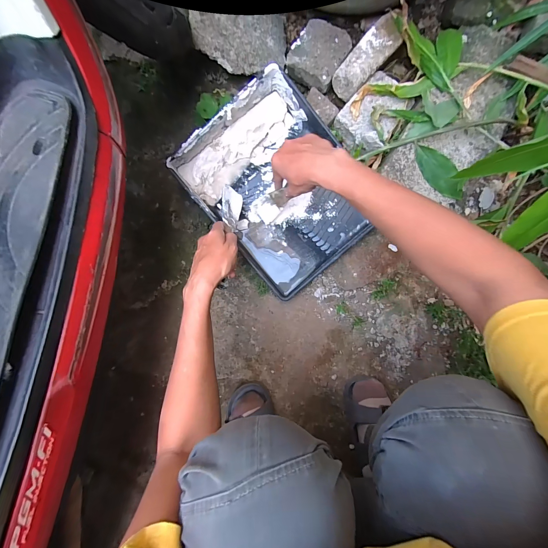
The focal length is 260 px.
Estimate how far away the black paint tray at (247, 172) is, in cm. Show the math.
Endpoints: (218, 110), (342, 255)
Actual span ≈ 38.2 cm
Apparent span = √((342 - 218)² + (255 - 110)²) = 191 px
Depth = focal length × actual span / apparent span = 260 × 38.2 / 191 = 52.0 cm
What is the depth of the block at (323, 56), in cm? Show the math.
Endpoints: (334, 25), (300, 84)
Actual span ≈ 14.5 cm
Apparent span = √((334 - 300)² + (84 - 25)²) = 68 px
Depth = focal length × actual span / apparent span = 260 × 14.5 / 68 = 55.4 cm
